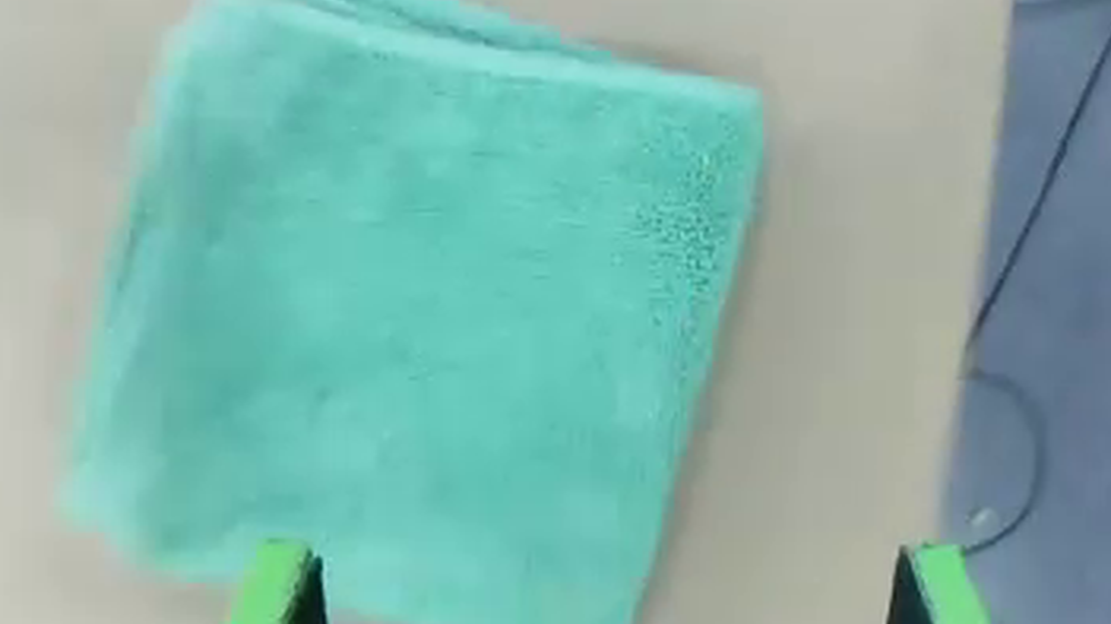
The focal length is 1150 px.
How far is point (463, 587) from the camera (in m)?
0.313
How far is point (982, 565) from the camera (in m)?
1.243
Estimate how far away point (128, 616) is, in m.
0.336
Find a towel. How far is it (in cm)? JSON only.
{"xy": [425, 315], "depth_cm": 31.6}
